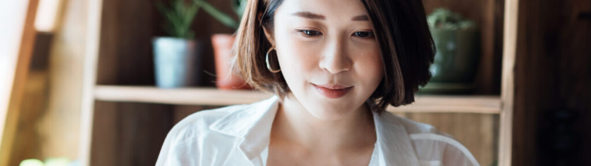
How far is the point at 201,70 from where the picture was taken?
81.1 inches

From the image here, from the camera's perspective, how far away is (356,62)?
1038 millimetres

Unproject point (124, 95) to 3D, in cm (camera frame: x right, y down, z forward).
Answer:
(-47, 3, 192)

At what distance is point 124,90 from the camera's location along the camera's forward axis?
1.92 meters

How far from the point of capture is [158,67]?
199 centimetres

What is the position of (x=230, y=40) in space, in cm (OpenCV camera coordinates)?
(-17, -11, 190)

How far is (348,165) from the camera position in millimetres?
1134

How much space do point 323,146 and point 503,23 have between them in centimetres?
100

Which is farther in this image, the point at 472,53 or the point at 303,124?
the point at 472,53

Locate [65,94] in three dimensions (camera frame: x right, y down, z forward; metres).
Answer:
(-0.83, 0.04, 2.52)

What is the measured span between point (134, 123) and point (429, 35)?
1.18 meters

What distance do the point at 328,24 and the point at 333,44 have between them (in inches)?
1.1

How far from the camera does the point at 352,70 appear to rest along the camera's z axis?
1.04 m

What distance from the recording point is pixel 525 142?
1722mm

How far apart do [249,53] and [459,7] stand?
1.00 metres

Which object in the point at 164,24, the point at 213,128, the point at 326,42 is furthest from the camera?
the point at 164,24

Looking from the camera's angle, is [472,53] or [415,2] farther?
[472,53]

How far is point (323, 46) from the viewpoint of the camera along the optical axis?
1.05 meters

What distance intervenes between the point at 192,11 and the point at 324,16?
3.59 feet

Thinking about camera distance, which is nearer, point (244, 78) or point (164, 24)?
point (244, 78)

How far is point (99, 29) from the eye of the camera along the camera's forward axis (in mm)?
1925

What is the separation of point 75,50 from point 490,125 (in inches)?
56.4

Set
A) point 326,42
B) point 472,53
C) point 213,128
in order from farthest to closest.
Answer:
1. point 472,53
2. point 213,128
3. point 326,42
